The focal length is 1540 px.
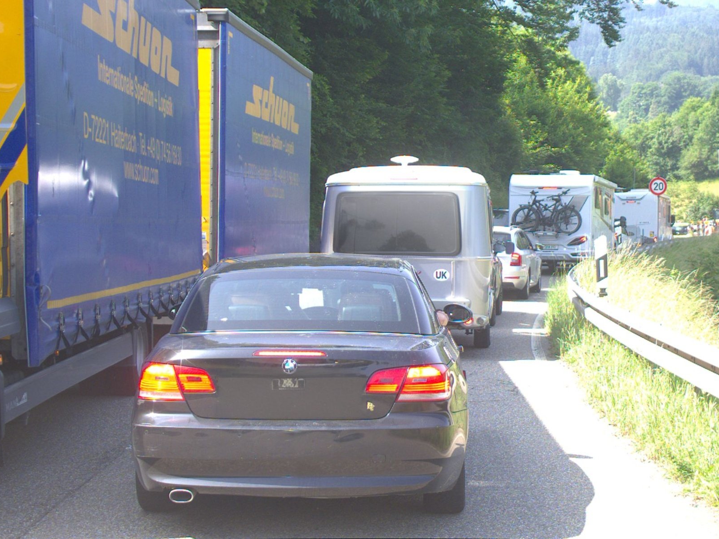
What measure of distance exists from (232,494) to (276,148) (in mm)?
13577

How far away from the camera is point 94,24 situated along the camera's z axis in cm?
1085

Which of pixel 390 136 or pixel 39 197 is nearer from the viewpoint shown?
pixel 39 197

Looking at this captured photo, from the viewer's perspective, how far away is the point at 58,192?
969 cm

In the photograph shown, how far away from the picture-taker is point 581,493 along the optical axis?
29.2 feet

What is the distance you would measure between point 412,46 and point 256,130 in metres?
34.2

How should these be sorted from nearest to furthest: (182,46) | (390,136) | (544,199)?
1. (182,46)
2. (544,199)
3. (390,136)

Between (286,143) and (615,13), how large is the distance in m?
55.5

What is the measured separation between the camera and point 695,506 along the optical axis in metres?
8.50

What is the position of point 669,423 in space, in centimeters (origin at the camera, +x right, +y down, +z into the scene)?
(211, 104, 1044)

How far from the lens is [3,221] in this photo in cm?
900

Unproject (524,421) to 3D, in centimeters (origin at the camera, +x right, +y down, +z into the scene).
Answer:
(130, 120, 1220)

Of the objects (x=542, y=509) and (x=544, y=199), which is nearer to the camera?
(x=542, y=509)

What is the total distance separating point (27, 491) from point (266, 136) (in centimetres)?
1106

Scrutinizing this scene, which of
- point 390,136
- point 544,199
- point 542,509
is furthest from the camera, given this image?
point 390,136

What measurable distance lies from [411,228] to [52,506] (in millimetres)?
9201

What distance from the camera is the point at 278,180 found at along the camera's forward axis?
20896mm

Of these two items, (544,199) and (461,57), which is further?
(461,57)

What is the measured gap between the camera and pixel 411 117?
52012 mm

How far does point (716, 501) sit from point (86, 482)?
371 centimetres

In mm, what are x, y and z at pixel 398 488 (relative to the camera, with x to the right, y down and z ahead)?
(184, 1021, 7237)

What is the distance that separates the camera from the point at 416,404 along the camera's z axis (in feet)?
24.0

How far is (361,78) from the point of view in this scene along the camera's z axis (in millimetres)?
47868
